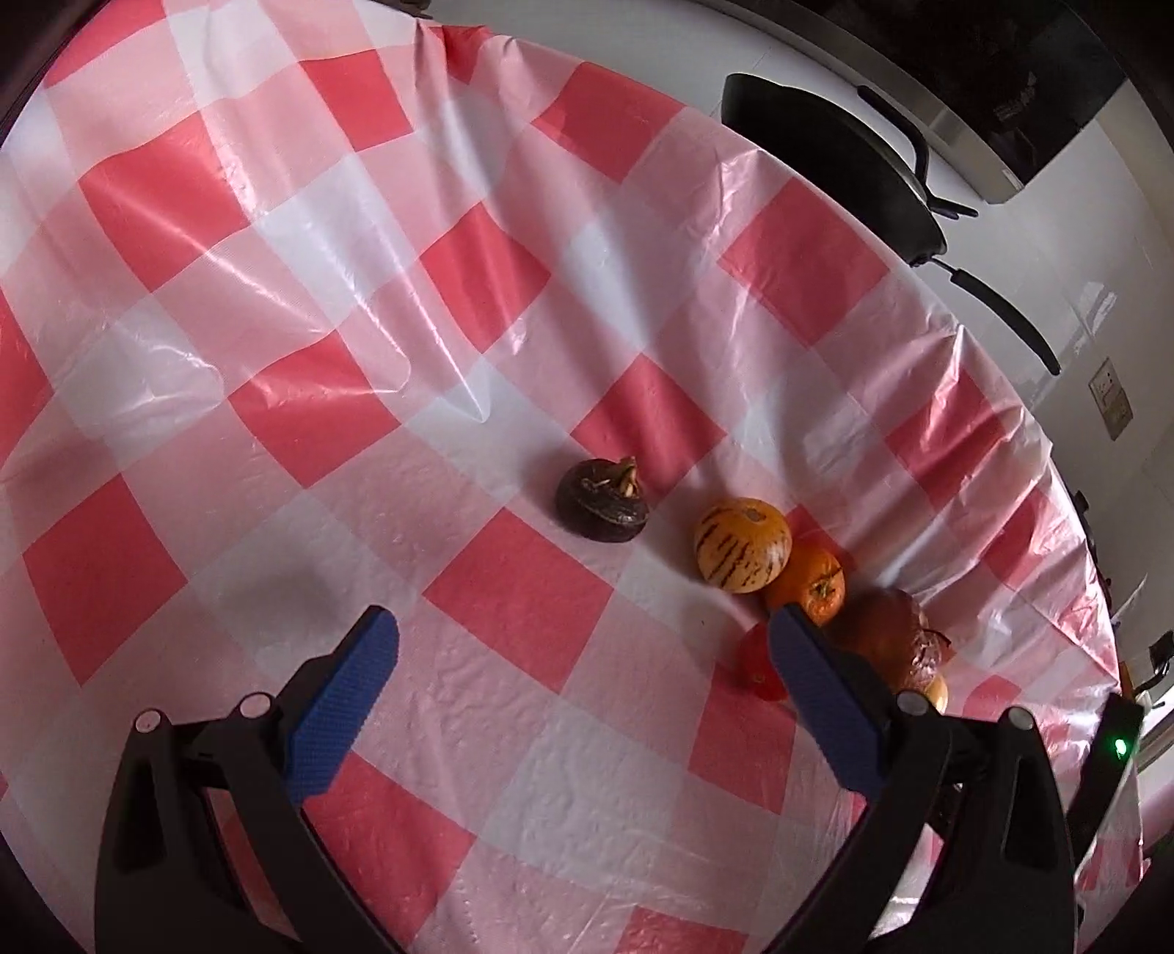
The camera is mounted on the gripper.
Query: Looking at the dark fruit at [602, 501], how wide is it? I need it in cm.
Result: I'd say 3.8 cm.
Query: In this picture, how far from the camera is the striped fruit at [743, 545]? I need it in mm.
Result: Roughly 186 mm from the viewpoint.
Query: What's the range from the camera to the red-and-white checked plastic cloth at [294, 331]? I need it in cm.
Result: Roughly 13.9 cm.
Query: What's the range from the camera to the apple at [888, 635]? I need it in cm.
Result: Looks like 18.1 cm.
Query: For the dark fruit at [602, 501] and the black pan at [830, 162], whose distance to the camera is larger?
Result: The black pan is further away.
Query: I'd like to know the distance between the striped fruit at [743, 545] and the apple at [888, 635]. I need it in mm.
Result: About 98 mm, straight-line.
